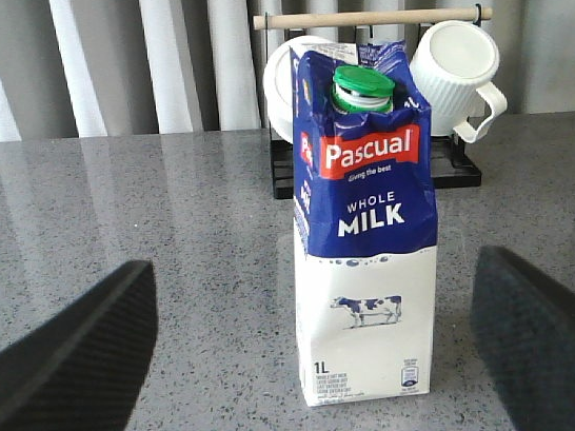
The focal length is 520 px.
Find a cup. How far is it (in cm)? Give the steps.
Location: (455, 61)
Opposite edges: (441, 22), (479, 138)
Size in pixels = √((479 - 441)² + (138 - 22)²) = 122 px
Actual size ≈ 12.0 cm
Distance from the camera = focal length × actual size / size in pixels = 520 × 12.0 / 122 = 51.1 cm
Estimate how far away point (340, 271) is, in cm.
26.0
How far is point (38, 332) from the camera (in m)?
0.084
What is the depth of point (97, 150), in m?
0.662
